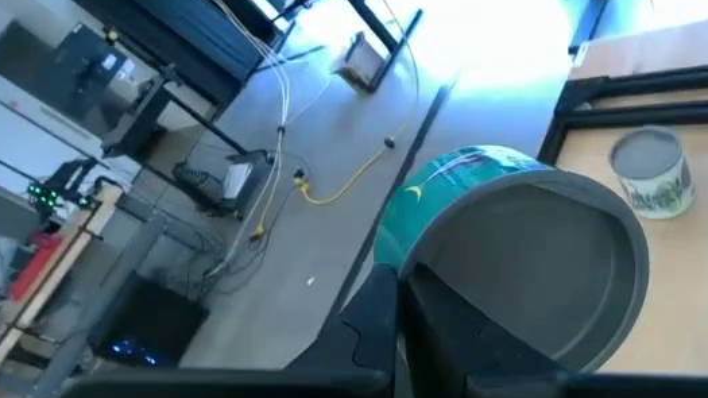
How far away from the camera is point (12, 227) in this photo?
3.833 m

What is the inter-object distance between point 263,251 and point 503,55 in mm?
1770

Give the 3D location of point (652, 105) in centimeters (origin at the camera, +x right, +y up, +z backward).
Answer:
(37.4, 11.7, -54.2)

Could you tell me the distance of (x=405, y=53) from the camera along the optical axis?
299.3cm

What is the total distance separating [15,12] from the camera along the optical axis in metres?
3.791

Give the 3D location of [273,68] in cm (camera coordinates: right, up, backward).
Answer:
(-86.9, 140.2, -469.8)

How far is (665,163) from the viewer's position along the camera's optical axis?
0.422 meters

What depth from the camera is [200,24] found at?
431.1cm

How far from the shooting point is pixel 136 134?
2.846 metres

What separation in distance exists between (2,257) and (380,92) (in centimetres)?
301.5

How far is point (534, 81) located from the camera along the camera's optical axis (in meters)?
1.984

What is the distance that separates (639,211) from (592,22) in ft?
6.013

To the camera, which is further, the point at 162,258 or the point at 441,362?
the point at 162,258

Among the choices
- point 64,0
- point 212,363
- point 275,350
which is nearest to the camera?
point 275,350

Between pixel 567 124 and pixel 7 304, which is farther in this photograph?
pixel 7 304

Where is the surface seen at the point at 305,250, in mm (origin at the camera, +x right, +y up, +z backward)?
(-272, -287, -2440)

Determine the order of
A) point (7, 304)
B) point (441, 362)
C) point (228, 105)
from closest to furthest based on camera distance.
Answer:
point (441, 362)
point (7, 304)
point (228, 105)

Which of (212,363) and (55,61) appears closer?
(212,363)

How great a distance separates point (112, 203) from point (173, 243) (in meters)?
0.557

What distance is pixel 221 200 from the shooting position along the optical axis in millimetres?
3148

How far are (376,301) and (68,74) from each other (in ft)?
10.606

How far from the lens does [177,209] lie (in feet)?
11.579

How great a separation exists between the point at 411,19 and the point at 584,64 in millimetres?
2737
